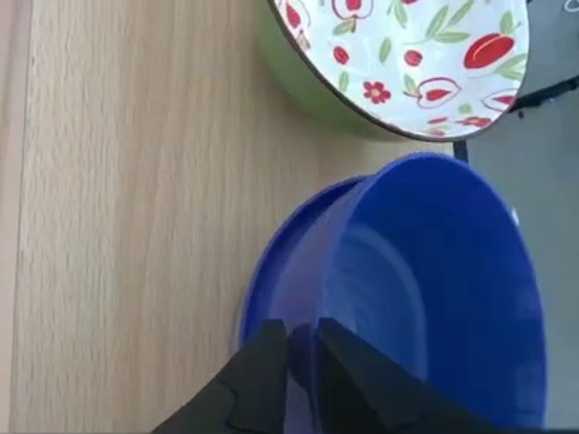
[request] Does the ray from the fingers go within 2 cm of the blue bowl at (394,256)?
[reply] No.
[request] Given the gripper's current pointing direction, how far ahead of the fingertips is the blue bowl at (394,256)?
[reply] 2.7 in.
